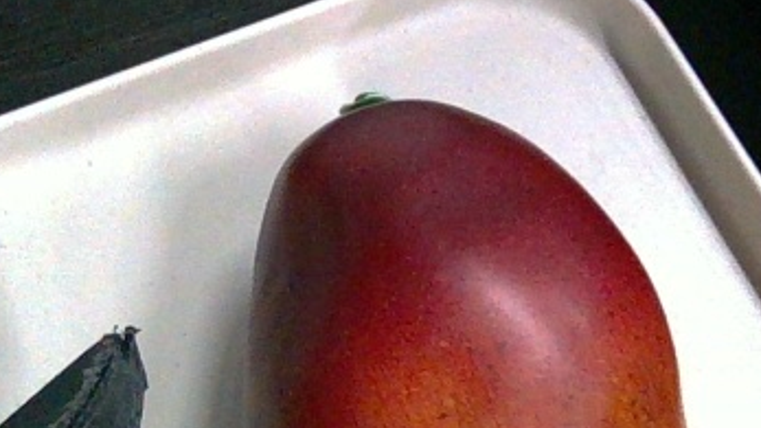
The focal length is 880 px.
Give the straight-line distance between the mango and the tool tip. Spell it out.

one centimetre

